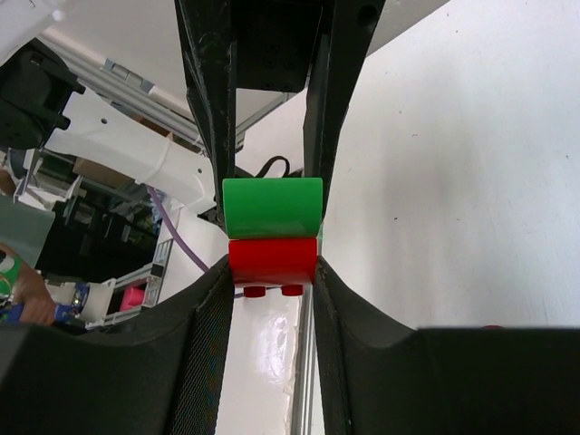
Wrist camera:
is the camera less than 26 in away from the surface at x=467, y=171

yes

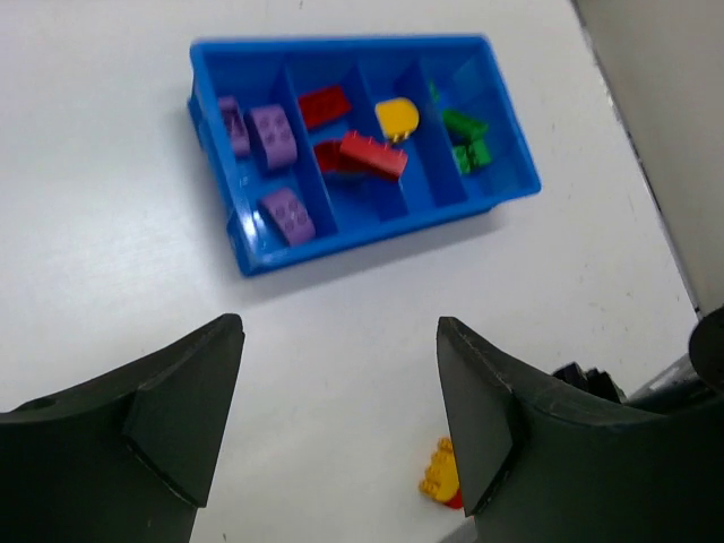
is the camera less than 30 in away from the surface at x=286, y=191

yes

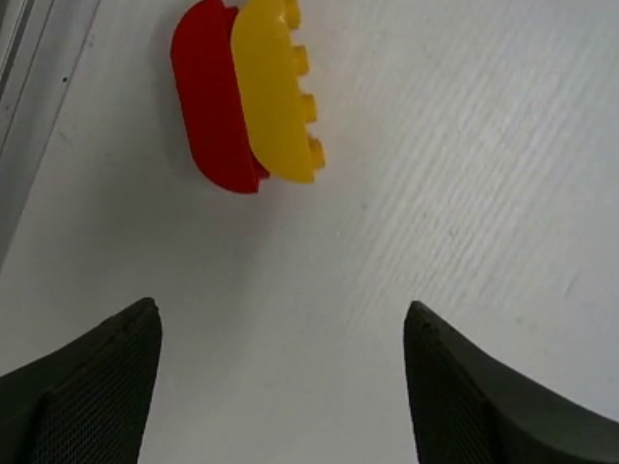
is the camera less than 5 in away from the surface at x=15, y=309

no

